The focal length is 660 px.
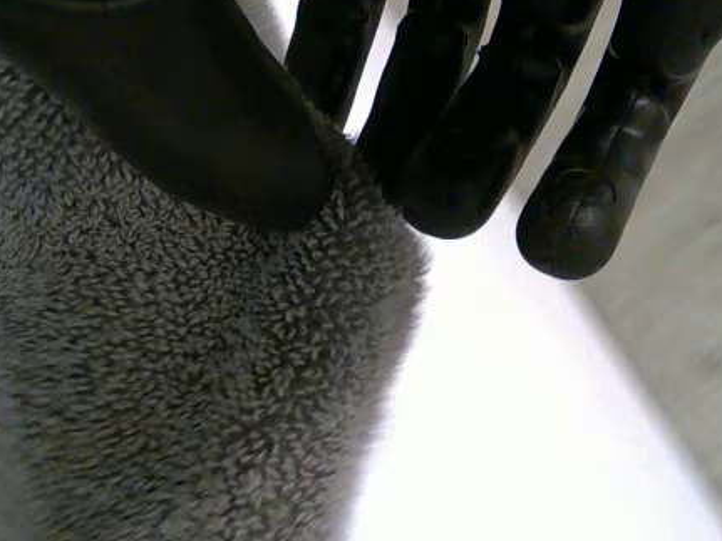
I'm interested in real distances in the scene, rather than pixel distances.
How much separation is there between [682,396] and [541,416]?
197 mm

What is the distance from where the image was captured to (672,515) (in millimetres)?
566

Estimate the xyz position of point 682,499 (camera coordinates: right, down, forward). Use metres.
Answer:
(0.291, 0.208, 0.589)

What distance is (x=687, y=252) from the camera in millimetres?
626

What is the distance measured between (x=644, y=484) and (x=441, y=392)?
0.231 metres

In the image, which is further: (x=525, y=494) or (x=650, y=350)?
(x=650, y=350)

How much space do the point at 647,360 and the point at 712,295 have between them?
0.088 meters

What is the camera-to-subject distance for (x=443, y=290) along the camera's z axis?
546 mm

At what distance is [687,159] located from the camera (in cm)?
62.4

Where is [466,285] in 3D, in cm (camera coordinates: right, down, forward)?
(9.1, 1.3, 57.0)

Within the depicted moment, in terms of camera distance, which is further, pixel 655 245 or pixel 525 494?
pixel 655 245

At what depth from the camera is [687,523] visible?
1.879 feet

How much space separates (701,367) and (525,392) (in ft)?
0.692

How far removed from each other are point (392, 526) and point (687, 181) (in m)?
0.446

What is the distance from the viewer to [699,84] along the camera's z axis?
0.616 metres

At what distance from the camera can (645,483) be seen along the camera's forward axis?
0.566 meters

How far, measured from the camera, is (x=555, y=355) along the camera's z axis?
1.950 ft

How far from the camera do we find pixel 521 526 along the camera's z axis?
1.451ft

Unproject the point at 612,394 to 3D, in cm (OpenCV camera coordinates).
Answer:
(23.8, 11.8, 62.1)

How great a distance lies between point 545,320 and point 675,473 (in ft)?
0.615
